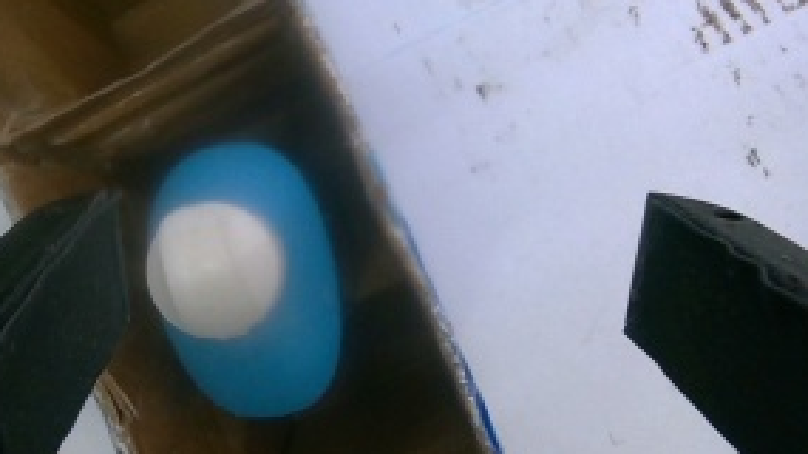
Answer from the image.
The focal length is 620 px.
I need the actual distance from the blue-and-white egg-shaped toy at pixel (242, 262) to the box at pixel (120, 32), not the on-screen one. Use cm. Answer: 24.4
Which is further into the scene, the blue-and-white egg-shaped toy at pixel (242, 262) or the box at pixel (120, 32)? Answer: box
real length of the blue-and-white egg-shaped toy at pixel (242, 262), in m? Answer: 0.081
